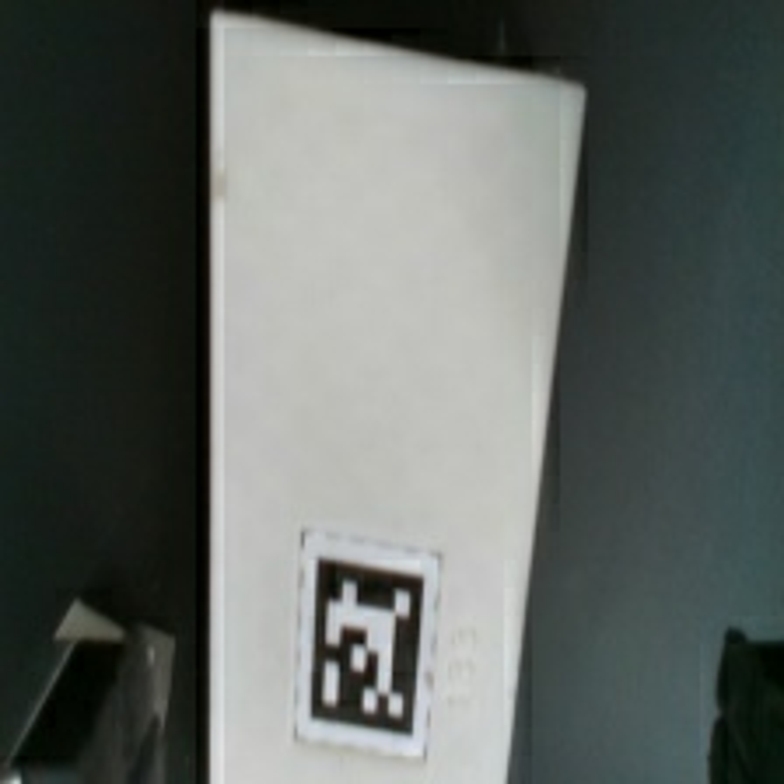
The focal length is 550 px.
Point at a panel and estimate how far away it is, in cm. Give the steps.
Pixel: (386, 351)
Opposite edges: (211, 397), (547, 397)
Size in pixels = 547 - 211 = 336 px
True size: about 5.8 cm
Distance from the camera = focal length * true size / size in pixels = 550 * 5.8 / 336 = 9.5 cm
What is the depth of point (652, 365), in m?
0.13
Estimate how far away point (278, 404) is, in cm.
9.6
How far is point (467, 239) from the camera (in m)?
0.09
